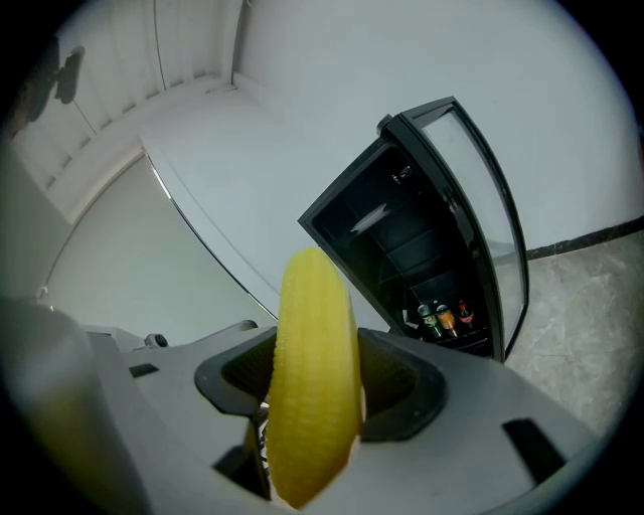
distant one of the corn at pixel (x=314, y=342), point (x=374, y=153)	point (x=374, y=153)
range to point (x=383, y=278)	0.620 metres
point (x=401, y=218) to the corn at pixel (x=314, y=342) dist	0.674 metres
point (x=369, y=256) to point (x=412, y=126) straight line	0.484 metres
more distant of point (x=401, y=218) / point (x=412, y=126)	point (x=401, y=218)
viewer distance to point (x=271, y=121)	0.978 metres
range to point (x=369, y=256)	0.622 metres
